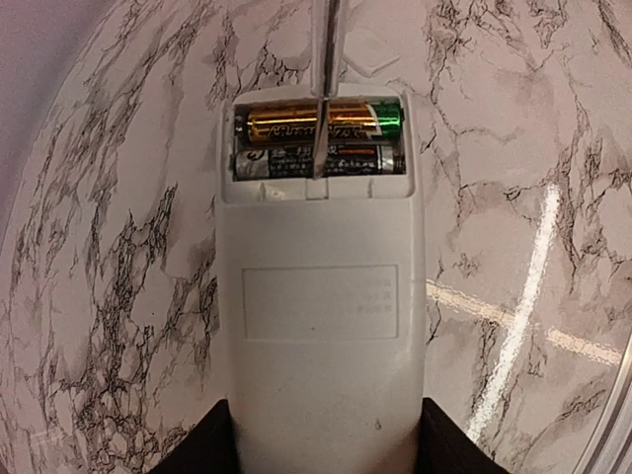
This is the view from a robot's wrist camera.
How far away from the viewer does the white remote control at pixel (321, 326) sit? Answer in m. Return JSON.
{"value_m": 0.078}
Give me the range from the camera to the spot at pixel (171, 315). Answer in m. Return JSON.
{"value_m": 0.247}
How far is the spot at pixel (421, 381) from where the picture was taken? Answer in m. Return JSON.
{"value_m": 0.079}
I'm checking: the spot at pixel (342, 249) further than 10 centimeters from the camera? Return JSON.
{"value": false}
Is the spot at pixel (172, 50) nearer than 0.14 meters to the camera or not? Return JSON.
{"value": false}
